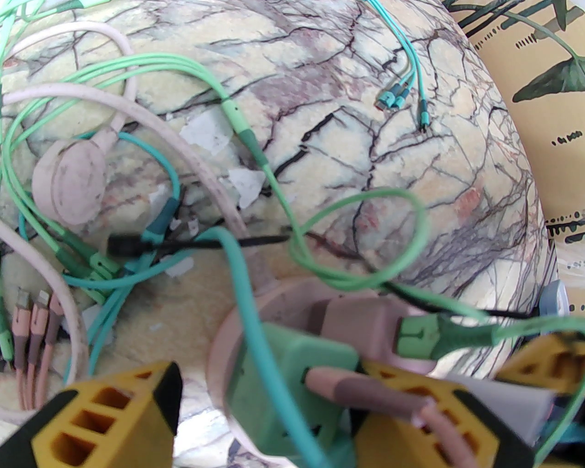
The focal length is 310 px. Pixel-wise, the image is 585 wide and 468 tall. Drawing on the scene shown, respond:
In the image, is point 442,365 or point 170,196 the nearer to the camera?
point 170,196

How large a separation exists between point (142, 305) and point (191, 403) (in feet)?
0.182

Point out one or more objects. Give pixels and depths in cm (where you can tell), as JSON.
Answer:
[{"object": "cables", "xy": [256, 151]}, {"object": "pink socket", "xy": [217, 362], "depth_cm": 12.7}, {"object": "white plug", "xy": [495, 401]}, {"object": "green plug", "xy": [320, 362], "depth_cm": 8.0}]

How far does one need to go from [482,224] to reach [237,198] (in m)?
0.251

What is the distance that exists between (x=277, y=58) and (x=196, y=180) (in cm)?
10.5

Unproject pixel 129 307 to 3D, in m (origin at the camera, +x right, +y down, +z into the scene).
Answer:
(-0.074, 0.035, 0.125)

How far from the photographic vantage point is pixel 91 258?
0.378 ft

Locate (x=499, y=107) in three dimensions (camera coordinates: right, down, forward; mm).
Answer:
(339, -196, 368)

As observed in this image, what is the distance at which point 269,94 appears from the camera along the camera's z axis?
17.4 cm

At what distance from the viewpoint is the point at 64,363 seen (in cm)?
10.4

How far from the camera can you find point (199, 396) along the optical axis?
0.433ft

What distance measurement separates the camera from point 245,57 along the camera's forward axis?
17.1cm

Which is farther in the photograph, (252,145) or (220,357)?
(252,145)

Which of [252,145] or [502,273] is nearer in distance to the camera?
[252,145]

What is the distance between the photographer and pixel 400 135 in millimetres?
222

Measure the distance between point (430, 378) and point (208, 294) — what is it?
10.7cm

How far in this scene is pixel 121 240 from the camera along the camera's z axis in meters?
0.120

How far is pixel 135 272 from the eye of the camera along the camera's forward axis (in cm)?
12.0
